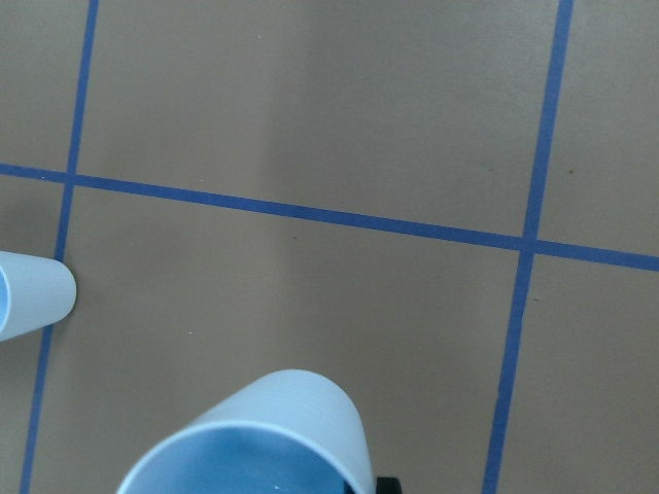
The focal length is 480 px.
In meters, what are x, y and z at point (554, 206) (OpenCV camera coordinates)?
(0.163, -0.028, 0.344)

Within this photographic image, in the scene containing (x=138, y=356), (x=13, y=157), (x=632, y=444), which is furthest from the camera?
(x=13, y=157)

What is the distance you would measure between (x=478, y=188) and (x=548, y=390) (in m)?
0.155

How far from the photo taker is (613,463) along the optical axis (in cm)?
33.3

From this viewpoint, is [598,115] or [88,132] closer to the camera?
[598,115]

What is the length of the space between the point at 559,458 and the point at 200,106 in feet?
1.284

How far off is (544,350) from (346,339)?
0.145 meters

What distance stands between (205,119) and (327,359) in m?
0.224

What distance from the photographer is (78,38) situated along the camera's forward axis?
1.413 feet

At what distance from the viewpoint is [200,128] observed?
1.322ft

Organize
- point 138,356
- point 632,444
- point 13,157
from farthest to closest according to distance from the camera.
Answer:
point 13,157 > point 138,356 > point 632,444

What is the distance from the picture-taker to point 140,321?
1.352 feet

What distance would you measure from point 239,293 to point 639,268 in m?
0.299

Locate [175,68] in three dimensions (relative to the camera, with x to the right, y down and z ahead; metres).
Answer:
(-0.133, -0.153, 0.409)

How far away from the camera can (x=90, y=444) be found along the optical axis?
0.421 m

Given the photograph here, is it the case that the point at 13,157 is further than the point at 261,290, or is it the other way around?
the point at 13,157

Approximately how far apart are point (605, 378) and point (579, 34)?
0.810 ft

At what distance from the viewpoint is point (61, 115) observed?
0.433 m

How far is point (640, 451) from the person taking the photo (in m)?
0.329

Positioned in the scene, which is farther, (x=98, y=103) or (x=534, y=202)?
(x=98, y=103)

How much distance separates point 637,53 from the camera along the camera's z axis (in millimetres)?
333

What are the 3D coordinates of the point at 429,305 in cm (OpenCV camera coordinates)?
(7.6, 4.6, 36.1)

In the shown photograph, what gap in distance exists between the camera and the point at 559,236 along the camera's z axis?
34.3 centimetres
